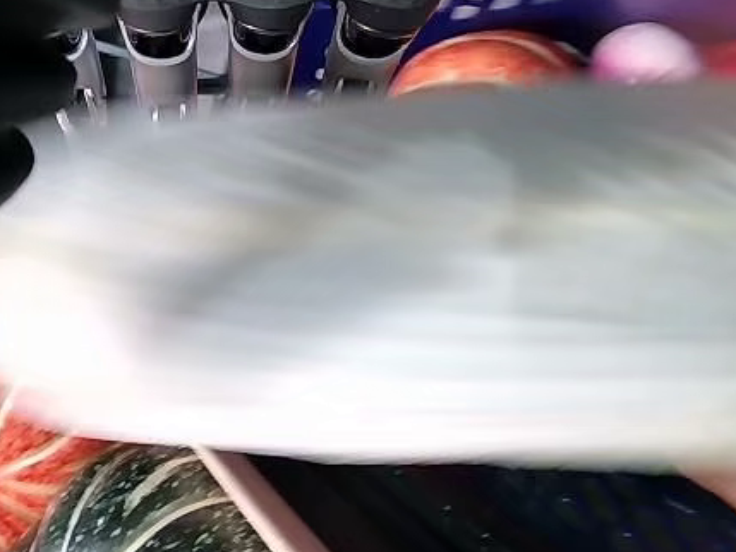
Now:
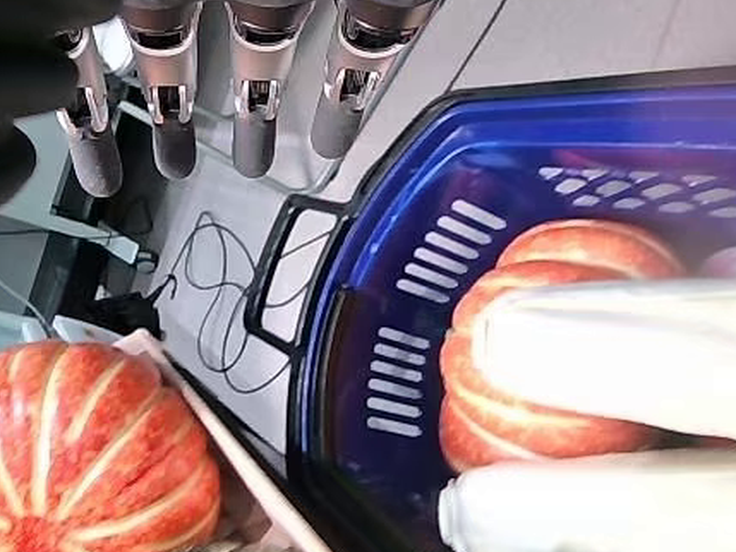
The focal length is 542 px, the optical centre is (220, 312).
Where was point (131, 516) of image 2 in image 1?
[50, 442]
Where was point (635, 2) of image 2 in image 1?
out of view
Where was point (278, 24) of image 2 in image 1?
on the gripper
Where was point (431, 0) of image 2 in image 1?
on the gripper
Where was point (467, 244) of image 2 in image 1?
hidden
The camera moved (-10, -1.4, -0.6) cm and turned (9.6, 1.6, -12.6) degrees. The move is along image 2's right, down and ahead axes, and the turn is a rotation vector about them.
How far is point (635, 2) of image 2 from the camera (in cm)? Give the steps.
Match in image 1: out of view, so can't triangulate
Depth ≈ 78.4 cm
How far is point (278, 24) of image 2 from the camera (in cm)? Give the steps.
Match in image 1: it moves with the camera, so can't triangulate
Depth ≈ 12.7 cm
